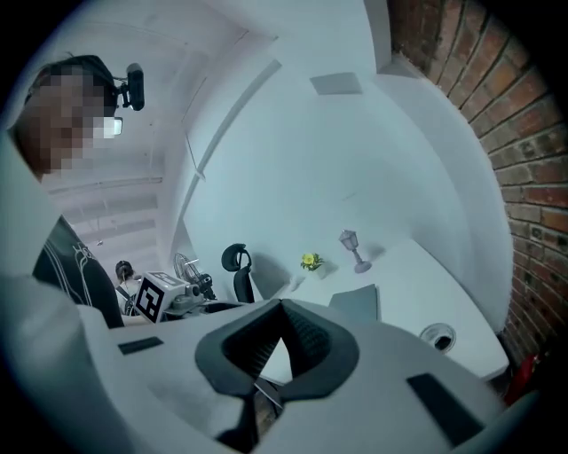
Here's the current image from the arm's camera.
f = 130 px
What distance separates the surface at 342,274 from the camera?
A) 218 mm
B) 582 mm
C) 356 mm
B)
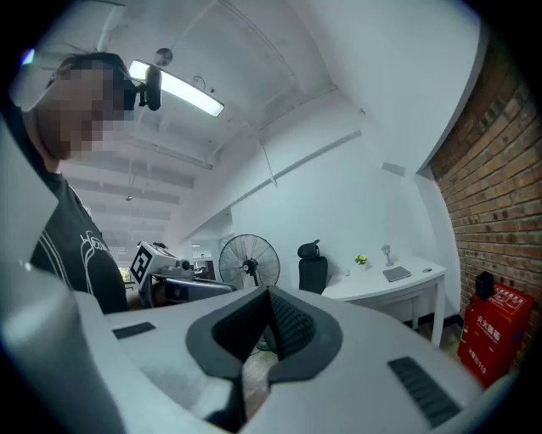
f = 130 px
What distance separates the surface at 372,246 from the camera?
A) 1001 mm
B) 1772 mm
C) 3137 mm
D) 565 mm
A)
